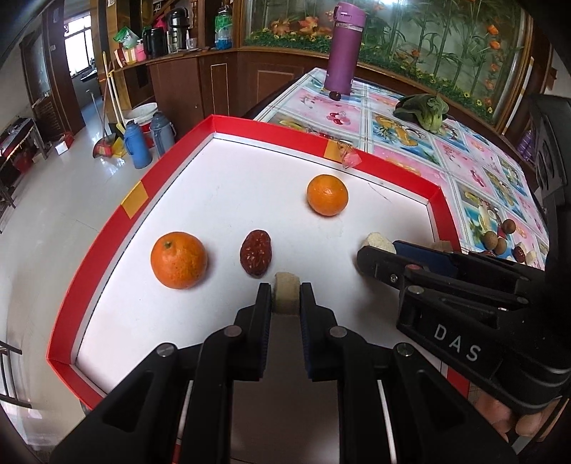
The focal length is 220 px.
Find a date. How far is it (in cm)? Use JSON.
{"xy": [255, 252], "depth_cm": 12.9}
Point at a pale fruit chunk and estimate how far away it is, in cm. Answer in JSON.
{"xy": [285, 292], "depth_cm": 11.0}
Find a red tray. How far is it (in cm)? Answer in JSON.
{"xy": [278, 134], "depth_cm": 20.3}
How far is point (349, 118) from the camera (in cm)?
32.0
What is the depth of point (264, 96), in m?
1.188
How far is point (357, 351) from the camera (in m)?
0.064
